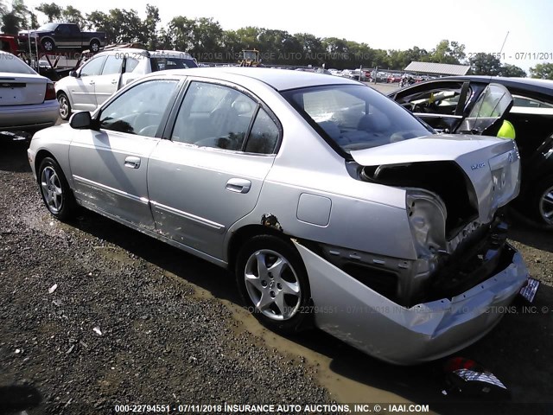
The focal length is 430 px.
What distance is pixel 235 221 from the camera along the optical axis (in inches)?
112

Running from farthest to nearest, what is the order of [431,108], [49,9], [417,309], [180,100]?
1. [49,9]
2. [431,108]
3. [180,100]
4. [417,309]

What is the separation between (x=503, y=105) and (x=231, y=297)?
2.93 meters

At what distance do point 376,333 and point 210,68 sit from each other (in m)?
2.44

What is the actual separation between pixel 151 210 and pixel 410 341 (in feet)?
7.29

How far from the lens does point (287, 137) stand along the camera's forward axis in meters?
2.69

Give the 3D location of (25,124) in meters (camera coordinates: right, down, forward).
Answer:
(-4.26, -1.40, 7.32)

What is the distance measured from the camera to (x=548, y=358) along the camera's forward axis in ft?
8.88

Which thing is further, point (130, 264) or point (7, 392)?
point (130, 264)

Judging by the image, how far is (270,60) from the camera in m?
73.8

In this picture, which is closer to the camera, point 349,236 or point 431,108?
point 349,236

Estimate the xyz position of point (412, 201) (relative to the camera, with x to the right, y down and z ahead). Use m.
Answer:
(0.68, -0.03, 2.17)

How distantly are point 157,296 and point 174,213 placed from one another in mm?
650

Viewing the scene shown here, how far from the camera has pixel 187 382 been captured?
2412 mm

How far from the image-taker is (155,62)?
8.92 m

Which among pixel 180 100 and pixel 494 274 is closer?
pixel 494 274

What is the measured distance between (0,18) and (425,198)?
7011cm

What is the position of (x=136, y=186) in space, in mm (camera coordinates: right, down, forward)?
(-1152, -174, 3545)

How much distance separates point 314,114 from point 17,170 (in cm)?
568

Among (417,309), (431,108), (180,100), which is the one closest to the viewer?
(417,309)

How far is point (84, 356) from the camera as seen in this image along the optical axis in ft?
8.50

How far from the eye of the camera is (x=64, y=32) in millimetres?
25219

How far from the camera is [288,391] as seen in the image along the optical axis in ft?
7.82
